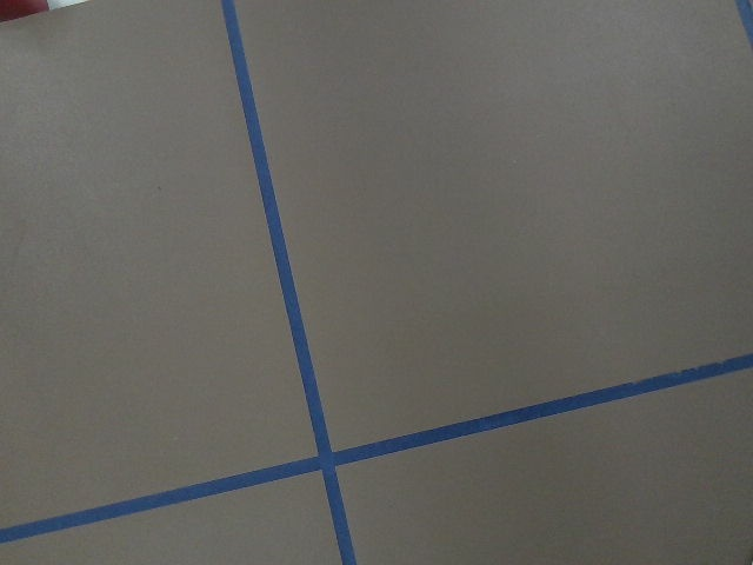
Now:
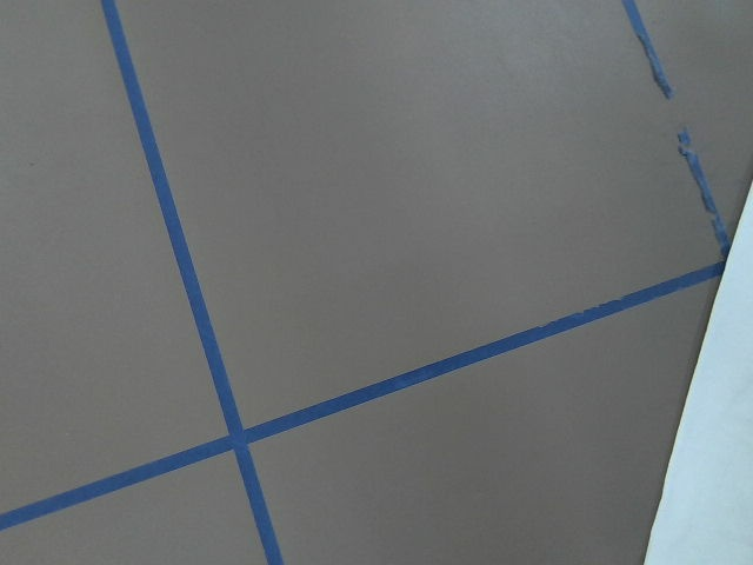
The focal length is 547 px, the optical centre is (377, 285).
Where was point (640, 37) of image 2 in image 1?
out of view
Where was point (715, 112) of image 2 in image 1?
out of view
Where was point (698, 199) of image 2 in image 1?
out of view
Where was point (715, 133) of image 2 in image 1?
out of view
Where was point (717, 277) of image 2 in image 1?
out of view
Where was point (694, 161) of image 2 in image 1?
out of view
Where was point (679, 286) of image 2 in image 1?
out of view
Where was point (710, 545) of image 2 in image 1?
out of view
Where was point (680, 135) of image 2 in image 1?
out of view
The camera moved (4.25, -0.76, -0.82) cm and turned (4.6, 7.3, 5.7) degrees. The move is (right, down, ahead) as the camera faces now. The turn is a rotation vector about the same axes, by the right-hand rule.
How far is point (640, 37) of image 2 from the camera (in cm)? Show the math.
Same point in image 1: out of view, so can't triangulate
Depth by eye ≈ 45.1 cm
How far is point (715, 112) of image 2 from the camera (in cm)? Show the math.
Same point in image 1: out of view, so can't triangulate
Depth by eye ≈ 45.0 cm
